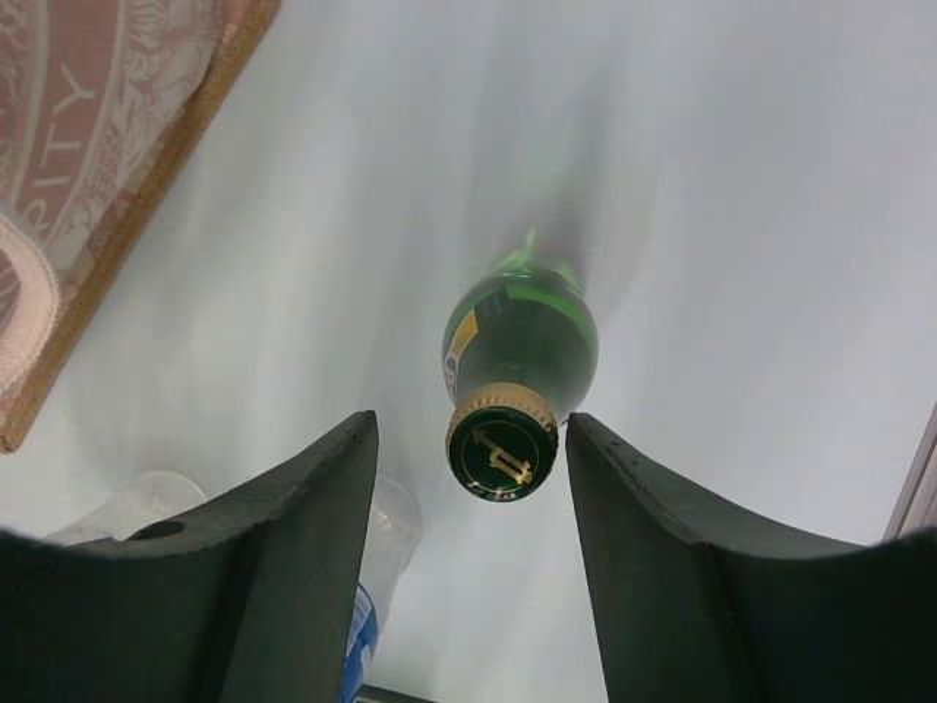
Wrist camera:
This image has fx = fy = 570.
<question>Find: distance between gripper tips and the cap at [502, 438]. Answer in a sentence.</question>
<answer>The gap from the gripper tips to the cap at [502, 438] is around 0.016 meters.</answer>
